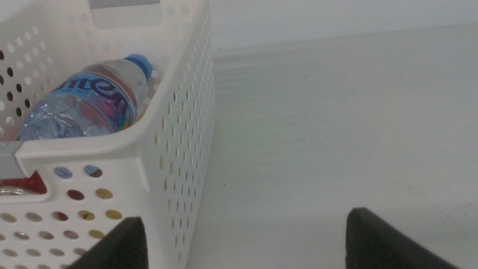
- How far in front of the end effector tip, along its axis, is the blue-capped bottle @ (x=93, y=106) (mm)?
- Around 193 mm.
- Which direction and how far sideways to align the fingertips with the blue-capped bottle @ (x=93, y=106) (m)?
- Left: 0.114 m.
